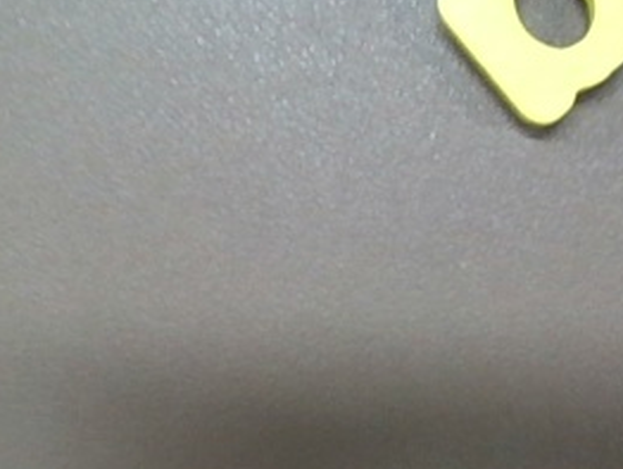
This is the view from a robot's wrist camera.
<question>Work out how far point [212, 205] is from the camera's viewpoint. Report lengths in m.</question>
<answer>Roughly 0.141 m from the viewpoint.</answer>
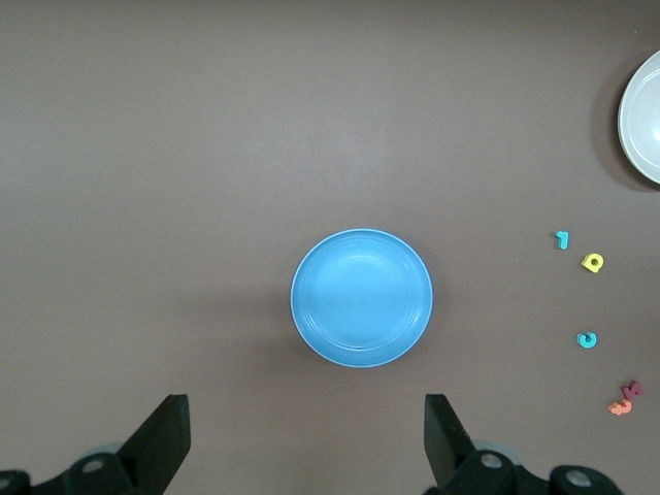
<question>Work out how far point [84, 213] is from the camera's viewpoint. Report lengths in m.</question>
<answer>Roughly 0.566 m from the viewpoint.</answer>
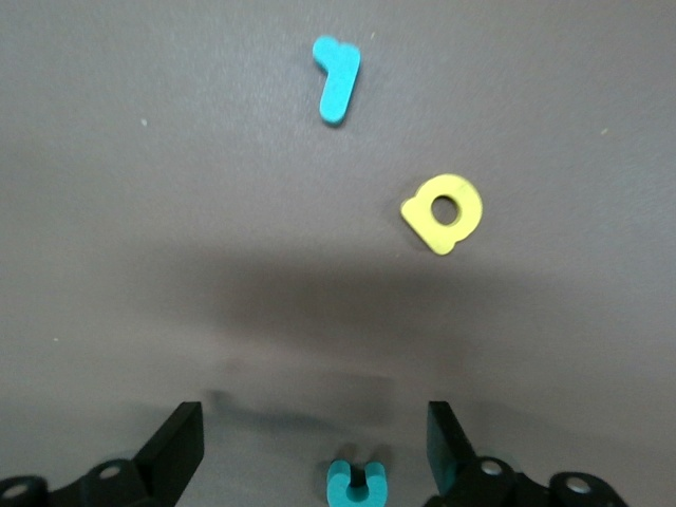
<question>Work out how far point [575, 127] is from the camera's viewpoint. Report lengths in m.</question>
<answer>Roughly 0.147 m from the viewpoint.</answer>
